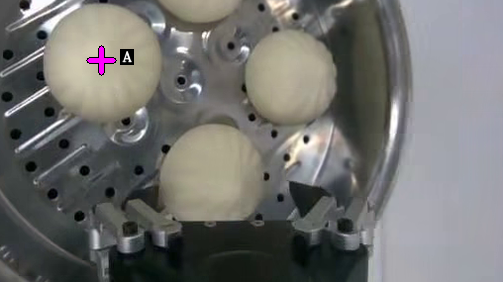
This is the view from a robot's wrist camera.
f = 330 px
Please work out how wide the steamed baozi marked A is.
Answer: Maybe 7.0 centimetres.
